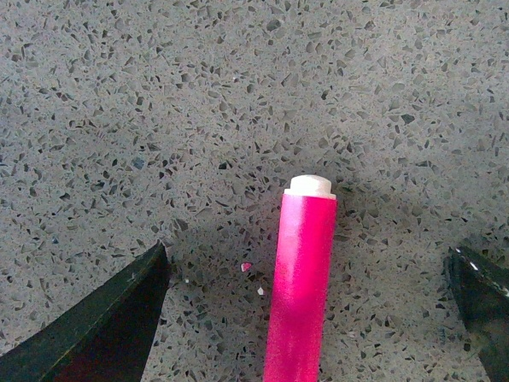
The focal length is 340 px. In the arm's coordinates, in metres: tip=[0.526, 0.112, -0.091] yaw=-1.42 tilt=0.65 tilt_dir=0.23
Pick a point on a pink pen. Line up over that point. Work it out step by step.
Pink pen: at (301, 289)
Spot straight below the gripper: (300, 257)
Error right in the image ≈ 0.000 m
Error up in the image ≈ -0.008 m
Image right, in the arm's axes = (cos(yaw), sin(yaw)) = (cos(-1.42), sin(-1.42)) = (0.150, -0.989)
Image up, in the arm's axes = (-sin(yaw), cos(yaw)) = (0.989, 0.150)
Move = error right × image right + error up × image up = 0.000 × (0.150, -0.989) + (-0.008) × (0.989, 0.150) = (-0.008, -0.001) m
New position = tip + move = (0.526, 0.112) + (-0.008, -0.001) = (0.518, 0.111) m
Length of the move = √((-0.008)² + (-0.001)²) = 0.008 m
Lined up before moving (within 0.02 m)? 0.008 < 0.02, so yes
